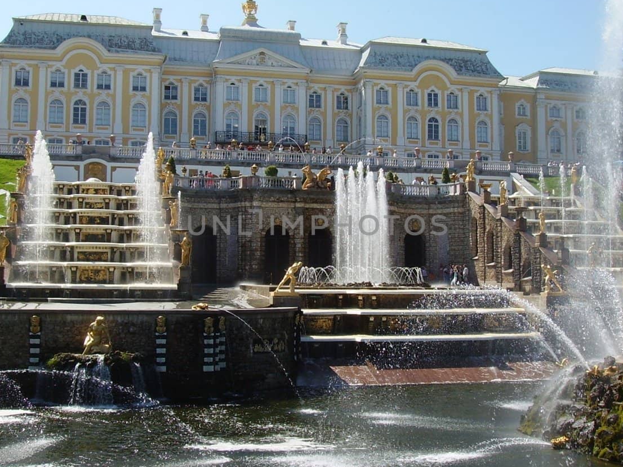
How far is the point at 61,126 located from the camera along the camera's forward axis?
61861mm

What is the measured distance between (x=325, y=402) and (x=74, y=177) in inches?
1232

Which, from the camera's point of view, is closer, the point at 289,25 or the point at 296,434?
the point at 296,434

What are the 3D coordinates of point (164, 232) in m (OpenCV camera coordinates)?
(-6.05, -0.06, 34.00)

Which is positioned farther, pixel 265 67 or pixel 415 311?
pixel 265 67

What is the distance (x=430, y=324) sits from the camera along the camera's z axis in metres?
27.2

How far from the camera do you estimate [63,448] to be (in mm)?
15383

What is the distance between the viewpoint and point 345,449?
51.0ft

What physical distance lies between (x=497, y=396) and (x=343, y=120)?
4821 centimetres

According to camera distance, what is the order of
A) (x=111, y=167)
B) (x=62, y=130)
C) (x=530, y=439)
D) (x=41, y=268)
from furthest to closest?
(x=62, y=130)
(x=111, y=167)
(x=41, y=268)
(x=530, y=439)

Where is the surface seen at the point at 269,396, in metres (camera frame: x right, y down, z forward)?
(-1.10, 4.28, 21.78)

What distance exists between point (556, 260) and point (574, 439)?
60.9 feet

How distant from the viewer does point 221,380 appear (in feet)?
72.4

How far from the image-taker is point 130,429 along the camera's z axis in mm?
17232

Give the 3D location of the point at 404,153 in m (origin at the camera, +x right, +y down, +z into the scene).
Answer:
(7.29, -6.32, 64.89)

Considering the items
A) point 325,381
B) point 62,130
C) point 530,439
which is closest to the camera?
point 530,439

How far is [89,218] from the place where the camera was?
35.6 m

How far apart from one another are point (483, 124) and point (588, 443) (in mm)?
55112

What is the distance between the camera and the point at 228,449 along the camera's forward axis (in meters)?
15.5

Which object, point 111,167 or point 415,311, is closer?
point 415,311

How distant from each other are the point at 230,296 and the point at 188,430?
46.1 ft

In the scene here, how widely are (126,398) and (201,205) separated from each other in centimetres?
1992

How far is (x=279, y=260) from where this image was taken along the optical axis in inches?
1590
